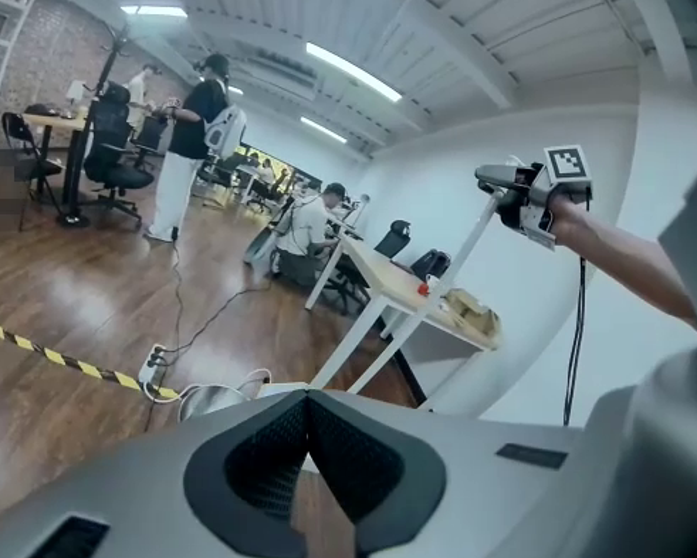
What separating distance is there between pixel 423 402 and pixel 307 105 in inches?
223.06

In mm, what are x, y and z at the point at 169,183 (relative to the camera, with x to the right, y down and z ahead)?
(-1374, -771, 1237)

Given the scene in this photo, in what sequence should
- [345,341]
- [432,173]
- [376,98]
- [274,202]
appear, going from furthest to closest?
[274,202], [376,98], [432,173], [345,341]

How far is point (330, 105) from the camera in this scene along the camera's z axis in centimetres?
408.6

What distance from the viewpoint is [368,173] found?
524.9 centimetres

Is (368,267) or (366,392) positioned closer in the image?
(368,267)

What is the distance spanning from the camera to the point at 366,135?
4.533 meters

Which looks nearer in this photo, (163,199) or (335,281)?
(163,199)

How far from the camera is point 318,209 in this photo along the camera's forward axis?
1911mm

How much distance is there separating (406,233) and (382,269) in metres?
1.297

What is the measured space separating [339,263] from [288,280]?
572mm

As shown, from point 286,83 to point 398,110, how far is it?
222.0 cm

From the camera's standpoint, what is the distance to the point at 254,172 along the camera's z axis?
4.018 m

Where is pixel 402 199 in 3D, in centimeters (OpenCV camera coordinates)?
(85.2, -121.5, 321.8)

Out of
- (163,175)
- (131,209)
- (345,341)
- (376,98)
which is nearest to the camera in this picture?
(345,341)

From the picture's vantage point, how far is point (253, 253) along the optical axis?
1.991m

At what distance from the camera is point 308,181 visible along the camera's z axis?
4.831 meters

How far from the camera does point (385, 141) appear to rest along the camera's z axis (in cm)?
462.7

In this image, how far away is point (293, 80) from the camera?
10.102 feet

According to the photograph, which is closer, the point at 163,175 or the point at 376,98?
the point at 163,175

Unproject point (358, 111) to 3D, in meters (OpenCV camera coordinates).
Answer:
(0.360, -3.744, 4.137)

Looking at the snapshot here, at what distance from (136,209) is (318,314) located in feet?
7.162

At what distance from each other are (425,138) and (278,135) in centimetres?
334.1
